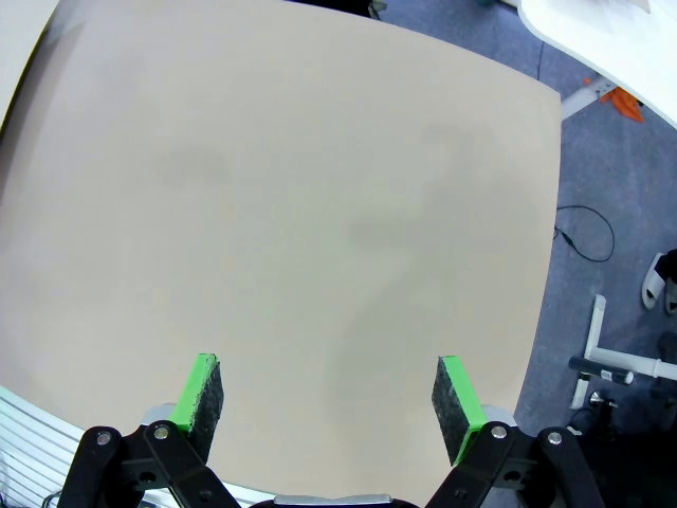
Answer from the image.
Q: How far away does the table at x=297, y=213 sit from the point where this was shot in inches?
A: 16.3 in
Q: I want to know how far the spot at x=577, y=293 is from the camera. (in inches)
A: 56.2 in
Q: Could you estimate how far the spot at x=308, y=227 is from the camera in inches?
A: 16.3 in
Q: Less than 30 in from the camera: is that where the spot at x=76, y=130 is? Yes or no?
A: yes
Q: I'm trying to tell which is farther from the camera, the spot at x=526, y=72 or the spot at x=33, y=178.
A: the spot at x=526, y=72
